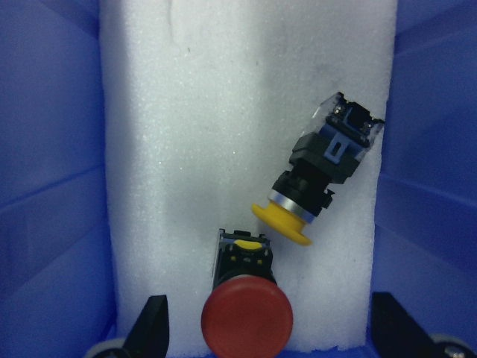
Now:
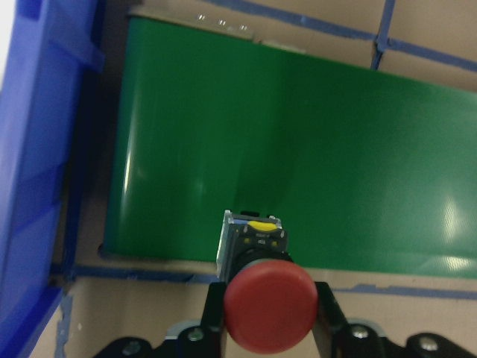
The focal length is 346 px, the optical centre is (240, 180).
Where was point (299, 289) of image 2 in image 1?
moved
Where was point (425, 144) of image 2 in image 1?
out of view
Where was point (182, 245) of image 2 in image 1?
out of view
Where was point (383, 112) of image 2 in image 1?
out of view
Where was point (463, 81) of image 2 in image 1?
out of view
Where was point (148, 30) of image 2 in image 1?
out of view
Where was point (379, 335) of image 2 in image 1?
on the gripper
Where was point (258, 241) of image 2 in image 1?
moved
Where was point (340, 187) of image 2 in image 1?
out of view
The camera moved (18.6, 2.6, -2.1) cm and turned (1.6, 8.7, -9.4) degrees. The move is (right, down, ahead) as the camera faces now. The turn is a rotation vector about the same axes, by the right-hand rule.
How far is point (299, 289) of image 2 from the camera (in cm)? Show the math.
In image 1: it moved, so can't triangulate
Estimated depth: about 13.1 cm
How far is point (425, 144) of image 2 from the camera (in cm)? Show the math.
In image 1: out of view, so can't triangulate
Estimated depth: about 27.0 cm
